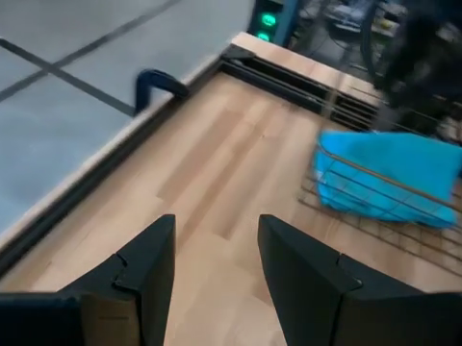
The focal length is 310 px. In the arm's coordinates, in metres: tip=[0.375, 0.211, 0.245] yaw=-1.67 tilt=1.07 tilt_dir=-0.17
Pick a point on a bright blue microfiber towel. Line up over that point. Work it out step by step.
Bright blue microfiber towel: pixel (420, 161)
Going straight down, the gripper lands: below the image
Error right in the image: about 0.329 m
Error up in the image: about 0.237 m
Image right, in the arm's axes = (cos(yaw), sin(yaw)) = (cos(-1.67), sin(-1.67)) = (-0.099, -0.995)
Image up, in the arm's axes = (-sin(yaw), cos(yaw)) = (0.995, -0.099)
Move = error right * image right + error up * image up = 0.329 * (-0.099, -0.995) + 0.237 * (0.995, -0.099) = (0.203, -0.351) m
Goal = tip + move = (0.375, 0.211) + (0.203, -0.351) = (0.578, -0.140) m
Distance to move = sqrt(0.203^2 + (-0.351)^2) = 0.405 m
Already lined up (within 0.02 m)? 0.405 >= 0.02, so no
